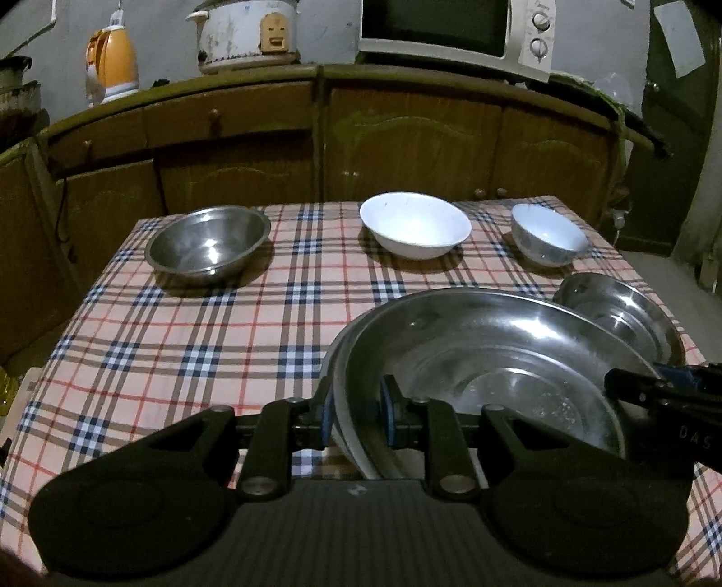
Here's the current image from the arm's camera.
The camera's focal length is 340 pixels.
Give the depth of the spot at pixel [614, 440] relative to the camera. Measure in inches. Answer: Its depth is about 5.8 inches.
What distance separates the spot at pixel [417, 31] from the spot at pixel [134, 221], in inches? Answer: Somewhere around 31.5 inches.
how much further back is the spot at pixel [417, 31] compared to the spot at pixel [496, 369]
Measure in inches. Answer: Just about 13.1 inches.
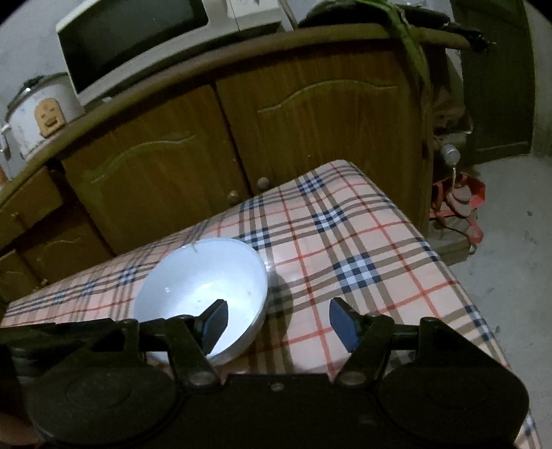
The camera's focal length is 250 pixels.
Give the depth of the spot at pixel [216, 286] relative to the camera. Measure in inches. Answer: Its depth is about 9.7 inches.
What distance separates the spot at pixel [162, 158] from the spot at pixel [313, 212], in inches? Answer: Somewhere around 11.4 inches.
how much further back is the spot at pixel [460, 75] compared to the spot at pixel [392, 273]
Measure in inches. Answer: Just about 19.5 inches.
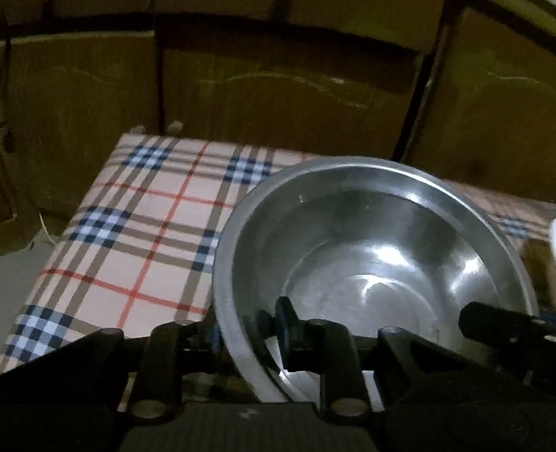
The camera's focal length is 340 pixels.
Give the depth of the spot at pixel [476, 242] relative to the camera. Measure in inches. Answer: Its depth is about 6.9 inches.
What distance separates the spot at pixel [243, 159] from the spot at pixel [35, 235], in inches? Answer: Somewhere around 29.6 inches.
how much further back is the spot at pixel [177, 60] compared to the spot at pixel [13, 335]
Measure in inches. Answer: Just about 11.5 inches.
